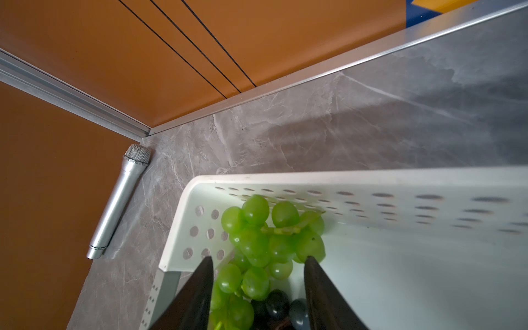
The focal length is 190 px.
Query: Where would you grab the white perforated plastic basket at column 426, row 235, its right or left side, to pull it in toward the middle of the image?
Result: left
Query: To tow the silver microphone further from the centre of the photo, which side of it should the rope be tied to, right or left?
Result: left
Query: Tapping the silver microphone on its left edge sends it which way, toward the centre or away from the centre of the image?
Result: toward the centre
